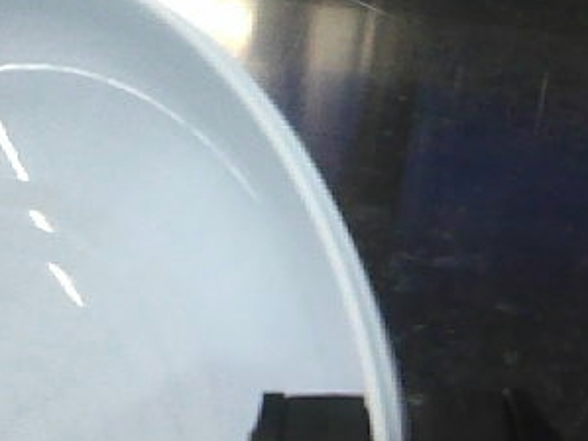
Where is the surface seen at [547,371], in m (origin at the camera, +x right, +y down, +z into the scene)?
(0.096, 0.057, 0.365)

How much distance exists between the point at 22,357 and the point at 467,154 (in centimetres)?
30.9

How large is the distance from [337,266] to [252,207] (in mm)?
42

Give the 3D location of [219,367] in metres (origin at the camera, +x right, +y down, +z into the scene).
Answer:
(-0.012, 0.025, 0.167)

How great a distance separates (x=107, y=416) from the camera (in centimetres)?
18.0

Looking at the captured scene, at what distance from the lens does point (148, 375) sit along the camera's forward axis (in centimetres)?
17.7

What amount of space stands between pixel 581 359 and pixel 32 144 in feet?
0.813

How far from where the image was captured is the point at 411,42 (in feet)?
1.754

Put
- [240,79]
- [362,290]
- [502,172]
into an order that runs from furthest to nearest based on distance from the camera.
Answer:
[502,172] → [240,79] → [362,290]

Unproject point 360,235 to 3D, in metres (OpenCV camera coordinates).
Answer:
(0.029, 0.006, 0.428)

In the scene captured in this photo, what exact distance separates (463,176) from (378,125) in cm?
5.7

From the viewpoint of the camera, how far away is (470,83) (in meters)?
0.504

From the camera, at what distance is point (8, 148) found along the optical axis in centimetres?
19.3

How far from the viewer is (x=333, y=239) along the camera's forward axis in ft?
0.401

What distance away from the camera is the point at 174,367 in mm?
174

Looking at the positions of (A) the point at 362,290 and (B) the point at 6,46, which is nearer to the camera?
(A) the point at 362,290

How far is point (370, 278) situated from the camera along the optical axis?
409 mm

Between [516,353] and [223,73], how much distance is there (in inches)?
9.97

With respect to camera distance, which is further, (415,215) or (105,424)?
(415,215)

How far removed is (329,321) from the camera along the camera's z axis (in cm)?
14.5

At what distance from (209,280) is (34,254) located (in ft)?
0.131

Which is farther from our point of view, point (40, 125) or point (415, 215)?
point (415, 215)

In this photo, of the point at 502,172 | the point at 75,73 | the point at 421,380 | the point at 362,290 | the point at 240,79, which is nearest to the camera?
the point at 362,290
